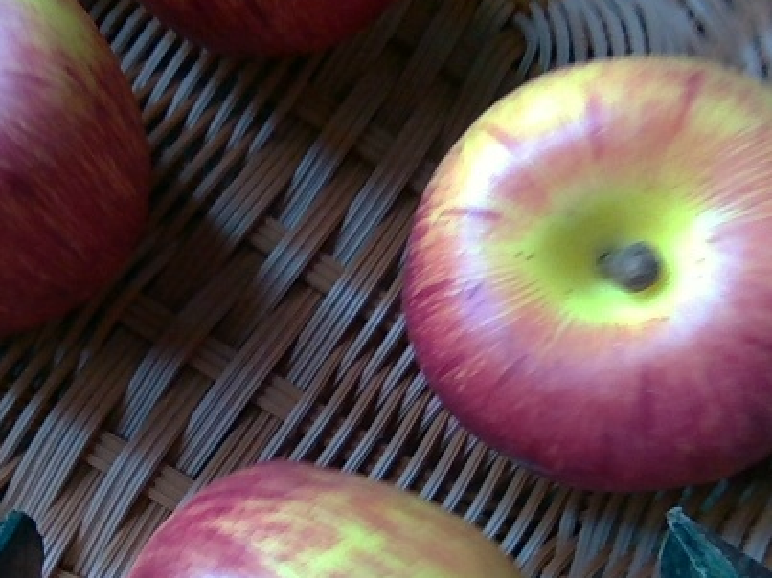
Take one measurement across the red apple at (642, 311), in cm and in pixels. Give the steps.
Real span: about 6.4 cm
Edges: (642, 58), (642, 489)
Span in the image = 489 - 58 = 431 px
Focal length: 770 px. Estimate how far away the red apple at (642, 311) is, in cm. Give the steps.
Depth = focal length * real span / span in the image = 770 * 6.4 / 431 = 11.4 cm
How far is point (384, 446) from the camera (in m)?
0.167
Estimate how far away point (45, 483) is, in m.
0.163
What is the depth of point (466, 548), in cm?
10.5
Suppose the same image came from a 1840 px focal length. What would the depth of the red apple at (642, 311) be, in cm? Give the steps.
Depth = focal length * real span / span in the image = 1840 * 6.4 / 431 = 27.3 cm
